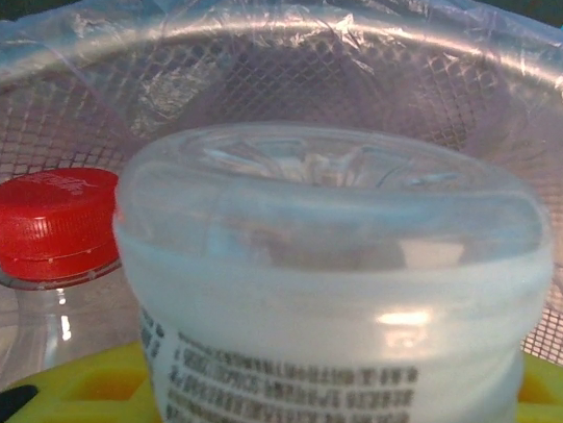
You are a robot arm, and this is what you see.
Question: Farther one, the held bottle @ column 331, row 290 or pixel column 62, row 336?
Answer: pixel column 62, row 336

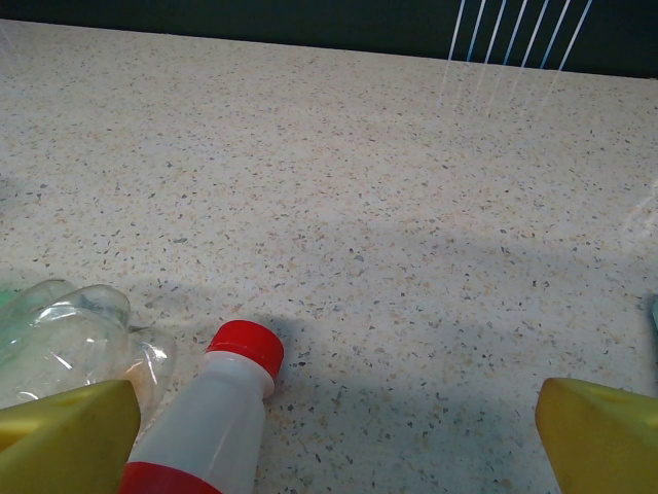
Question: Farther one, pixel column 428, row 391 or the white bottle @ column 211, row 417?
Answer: pixel column 428, row 391

